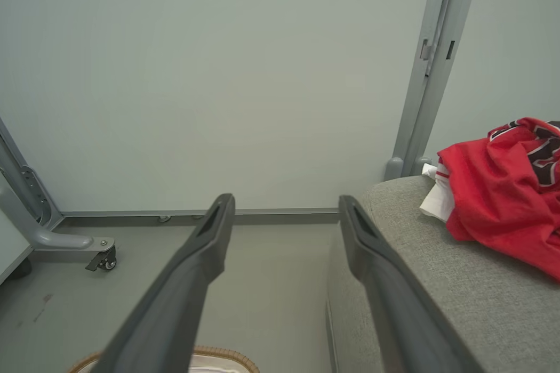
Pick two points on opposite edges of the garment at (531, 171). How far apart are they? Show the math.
True size ≈ 12.3 cm
Edges: (498, 251), (553, 121)
Size in the image = √((553 - 498)² + (251 - 121)²) = 141 px
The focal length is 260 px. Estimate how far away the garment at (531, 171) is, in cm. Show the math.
Distance = focal length · true size / size in the image = 260 · 12.3 / 141 = 22.7 cm
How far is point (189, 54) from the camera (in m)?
0.530
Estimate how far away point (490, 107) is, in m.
0.578
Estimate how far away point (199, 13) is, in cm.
48.9
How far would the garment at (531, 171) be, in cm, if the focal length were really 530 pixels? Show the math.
Distance = focal length · true size / size in the image = 530 · 12.3 / 141 = 46.2 cm
